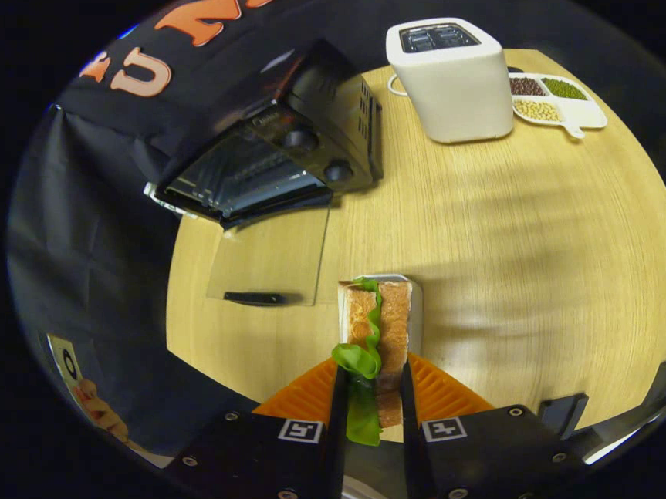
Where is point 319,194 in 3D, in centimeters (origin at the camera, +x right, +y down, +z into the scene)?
(-2.1, -8.6, 34.1)

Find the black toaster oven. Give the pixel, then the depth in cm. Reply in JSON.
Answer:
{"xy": [289, 147], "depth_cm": 22.4}

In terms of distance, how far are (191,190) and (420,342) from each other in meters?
0.45

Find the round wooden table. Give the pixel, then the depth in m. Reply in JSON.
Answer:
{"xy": [525, 236], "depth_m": 0.201}

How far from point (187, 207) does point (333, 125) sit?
1.028 feet

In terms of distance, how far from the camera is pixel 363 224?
32.3 cm

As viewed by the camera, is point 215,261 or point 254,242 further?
point 215,261

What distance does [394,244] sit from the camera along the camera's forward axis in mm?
288

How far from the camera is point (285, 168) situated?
398mm

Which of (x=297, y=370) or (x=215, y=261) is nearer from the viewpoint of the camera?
(x=297, y=370)

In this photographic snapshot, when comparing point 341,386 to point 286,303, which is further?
point 286,303

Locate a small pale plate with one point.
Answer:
(416, 313)

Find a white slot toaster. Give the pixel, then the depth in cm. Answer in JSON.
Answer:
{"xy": [451, 78], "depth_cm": 16.1}

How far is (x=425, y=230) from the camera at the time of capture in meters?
0.27

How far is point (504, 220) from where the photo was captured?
0.22 meters

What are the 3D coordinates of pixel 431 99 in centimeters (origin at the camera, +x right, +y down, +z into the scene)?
(9.3, -17.7, 19.9)

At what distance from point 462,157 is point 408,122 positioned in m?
0.12

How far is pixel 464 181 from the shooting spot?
257 millimetres

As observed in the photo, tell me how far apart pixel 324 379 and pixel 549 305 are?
0.21m

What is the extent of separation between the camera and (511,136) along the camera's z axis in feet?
0.76

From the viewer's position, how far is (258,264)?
42.1 cm
